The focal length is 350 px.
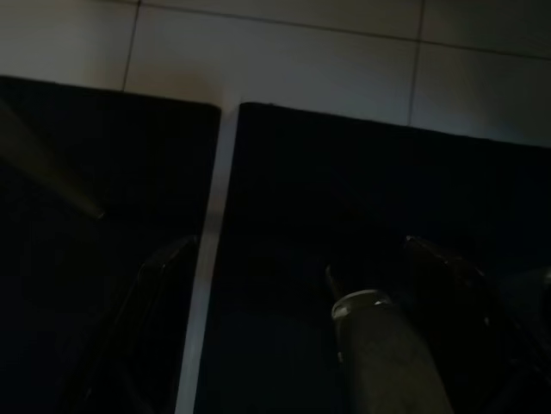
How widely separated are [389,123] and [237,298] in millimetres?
406

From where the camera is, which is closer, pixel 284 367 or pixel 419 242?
pixel 419 242

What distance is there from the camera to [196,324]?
1.884ft

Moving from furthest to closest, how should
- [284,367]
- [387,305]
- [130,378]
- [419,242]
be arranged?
[284,367] > [387,305] > [419,242] > [130,378]

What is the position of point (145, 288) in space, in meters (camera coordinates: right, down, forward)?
(-0.028, 0.018, 0.075)

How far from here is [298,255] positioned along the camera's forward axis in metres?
0.584

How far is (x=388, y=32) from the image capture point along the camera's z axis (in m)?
0.632

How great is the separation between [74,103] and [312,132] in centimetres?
42.2

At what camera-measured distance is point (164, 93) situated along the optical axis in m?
0.606

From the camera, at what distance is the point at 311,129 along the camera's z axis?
0.606 meters

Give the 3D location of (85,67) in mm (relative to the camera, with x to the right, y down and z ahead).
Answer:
(-337, -247, 606)

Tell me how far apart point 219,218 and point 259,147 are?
14.0cm

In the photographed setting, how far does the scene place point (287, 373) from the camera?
0.569 metres

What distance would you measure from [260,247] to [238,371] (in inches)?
8.16

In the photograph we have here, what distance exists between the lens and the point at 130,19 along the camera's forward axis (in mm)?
616

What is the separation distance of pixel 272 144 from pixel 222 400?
1.438 ft

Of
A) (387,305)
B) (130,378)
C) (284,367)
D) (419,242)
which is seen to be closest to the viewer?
(130,378)

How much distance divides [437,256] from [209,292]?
0.528 m

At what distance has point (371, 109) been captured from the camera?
24.28 inches

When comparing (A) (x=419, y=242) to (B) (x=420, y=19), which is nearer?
(A) (x=419, y=242)

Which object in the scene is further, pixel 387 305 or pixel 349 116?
pixel 349 116

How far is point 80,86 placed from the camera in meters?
0.603

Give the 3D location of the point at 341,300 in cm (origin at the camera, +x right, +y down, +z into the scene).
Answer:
(6.7, 9.4, 34.9)
